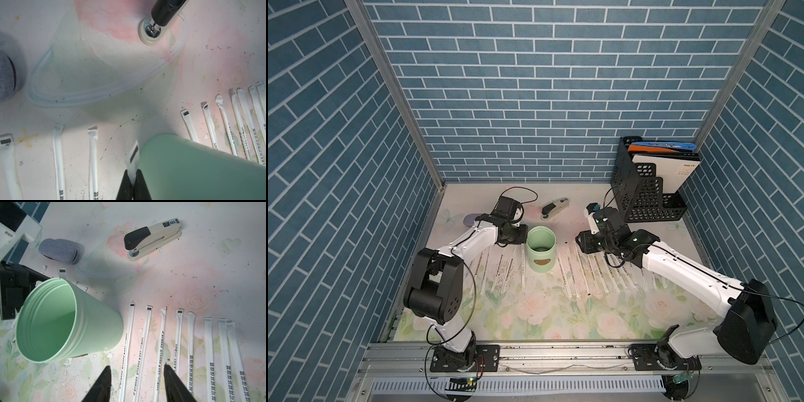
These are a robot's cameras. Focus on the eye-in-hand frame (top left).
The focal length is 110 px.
Input: Estimate the distance from the camera to the spot at pixel x=59, y=165. Measure in inches. Tell me briefly.
Output: Close to 5.5 inches.
Input: At what distance from the camera does the spot at pixel x=84, y=31 appear? Measure in inches. Tell me briefly.
Output: The spot at pixel x=84, y=31 sits about 6.1 inches away.
Input: Does the camera see the spot at pixel x=78, y=130 at a greater distance than the spot at pixel x=152, y=69? (yes/no)
Output: No
Input: Which is the far one, the spot at pixel x=212, y=23 or the spot at pixel x=31, y=124? Tell me briefly.
Output: I think the spot at pixel x=212, y=23.
Input: The spot at pixel x=84, y=129 — depth? Measure in inches. Tell me briefly.
Output: It's 5.9 inches away.
